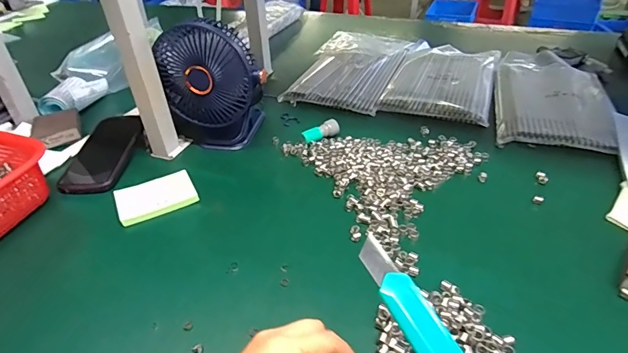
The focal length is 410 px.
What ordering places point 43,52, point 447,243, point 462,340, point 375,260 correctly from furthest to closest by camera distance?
1. point 43,52
2. point 447,243
3. point 462,340
4. point 375,260

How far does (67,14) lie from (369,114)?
142.4 cm

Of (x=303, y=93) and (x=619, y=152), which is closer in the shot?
(x=619, y=152)

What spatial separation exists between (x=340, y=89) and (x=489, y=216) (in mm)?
378

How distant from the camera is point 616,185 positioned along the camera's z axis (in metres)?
0.526

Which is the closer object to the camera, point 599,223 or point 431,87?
point 599,223

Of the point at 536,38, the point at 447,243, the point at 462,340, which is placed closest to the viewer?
the point at 462,340

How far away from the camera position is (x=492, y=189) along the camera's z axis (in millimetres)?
542

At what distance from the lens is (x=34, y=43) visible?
1.520 m

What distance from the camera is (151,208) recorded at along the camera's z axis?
20.48 inches

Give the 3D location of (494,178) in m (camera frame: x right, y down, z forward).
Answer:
(0.246, 0.003, 0.557)

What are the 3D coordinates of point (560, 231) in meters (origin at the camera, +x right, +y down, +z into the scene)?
(0.288, 0.064, 0.477)

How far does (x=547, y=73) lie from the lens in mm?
781

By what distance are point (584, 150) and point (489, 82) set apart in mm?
226

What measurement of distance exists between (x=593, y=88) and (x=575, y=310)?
0.500 metres

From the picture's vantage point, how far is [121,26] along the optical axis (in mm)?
511

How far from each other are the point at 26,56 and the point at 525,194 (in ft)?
5.704

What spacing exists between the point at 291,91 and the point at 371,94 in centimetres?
15.2

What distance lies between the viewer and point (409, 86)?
76.6 centimetres

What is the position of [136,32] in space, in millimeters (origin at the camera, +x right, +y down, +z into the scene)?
(-230, -186, 528)

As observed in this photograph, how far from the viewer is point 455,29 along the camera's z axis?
1.097m

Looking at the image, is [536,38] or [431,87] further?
[536,38]

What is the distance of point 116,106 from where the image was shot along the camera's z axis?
2.808 feet
